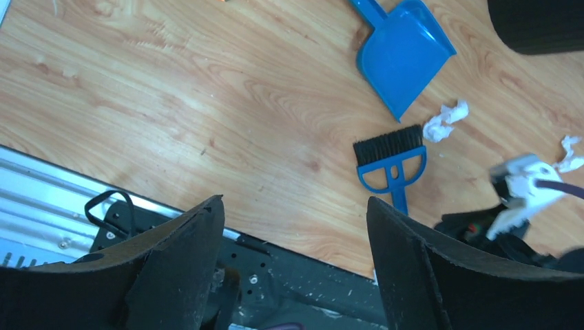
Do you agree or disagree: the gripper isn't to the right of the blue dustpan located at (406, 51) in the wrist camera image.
agree
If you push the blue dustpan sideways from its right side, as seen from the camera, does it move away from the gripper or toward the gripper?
toward the gripper
